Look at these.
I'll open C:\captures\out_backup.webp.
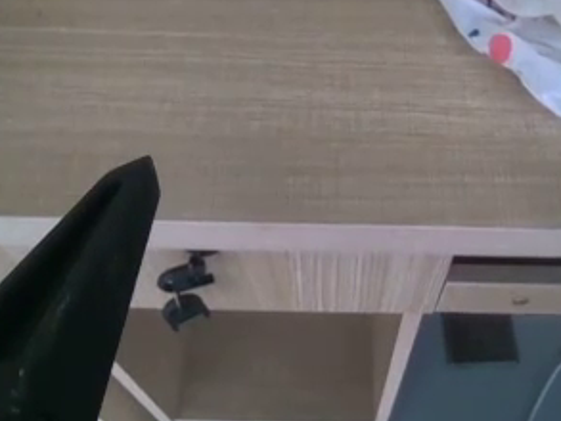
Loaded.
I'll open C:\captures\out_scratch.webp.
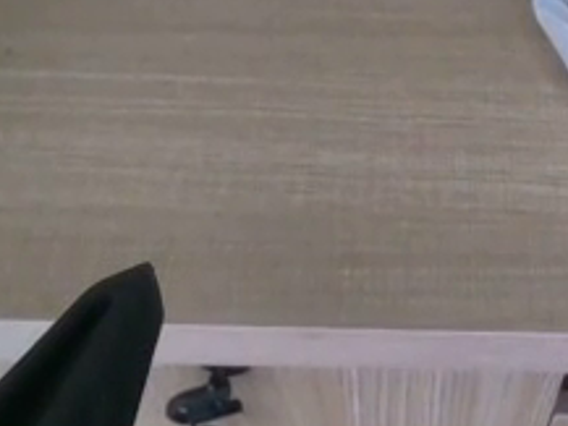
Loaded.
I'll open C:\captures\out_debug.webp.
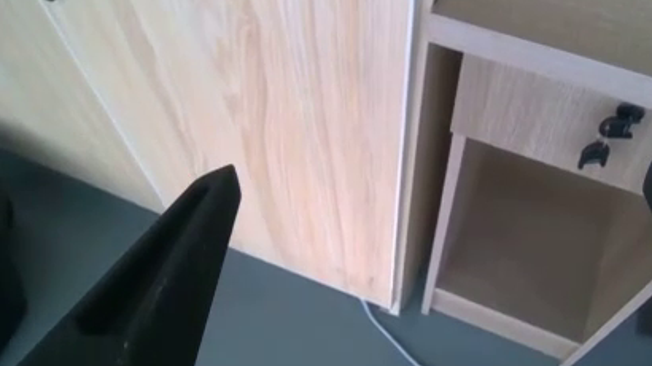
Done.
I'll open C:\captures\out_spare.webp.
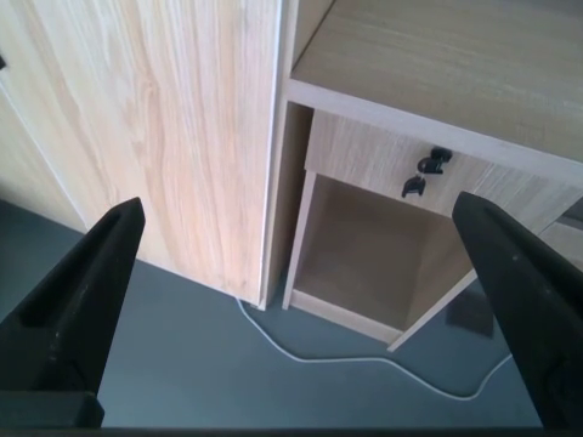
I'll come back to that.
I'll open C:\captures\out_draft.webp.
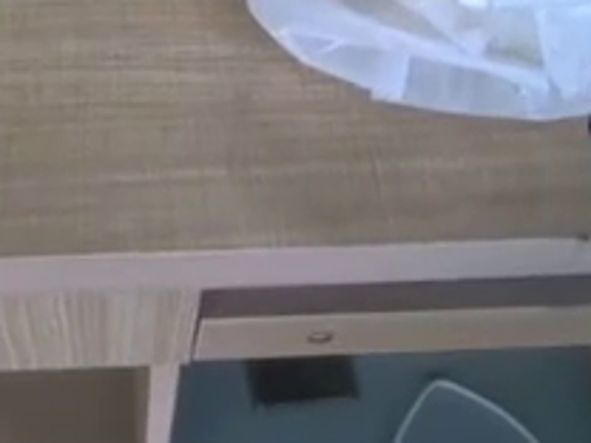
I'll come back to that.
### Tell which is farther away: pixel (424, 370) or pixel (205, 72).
That's pixel (424, 370).

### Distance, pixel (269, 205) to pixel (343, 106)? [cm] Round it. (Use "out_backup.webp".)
Around 7 centimeters, point to point.

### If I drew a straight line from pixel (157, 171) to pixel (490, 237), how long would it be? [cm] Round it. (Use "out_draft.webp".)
It comes to 10 centimeters.

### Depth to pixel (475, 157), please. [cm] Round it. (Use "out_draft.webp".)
That's 31 centimeters.

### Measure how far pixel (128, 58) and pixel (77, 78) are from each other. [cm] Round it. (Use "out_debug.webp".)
Around 13 centimeters.

